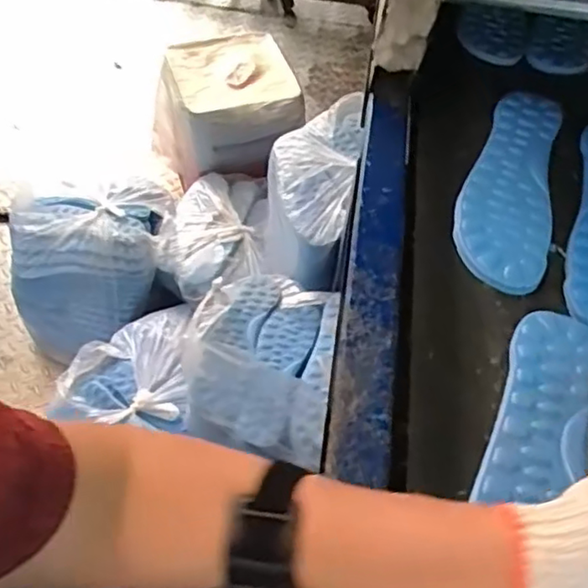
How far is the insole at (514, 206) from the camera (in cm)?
59.3
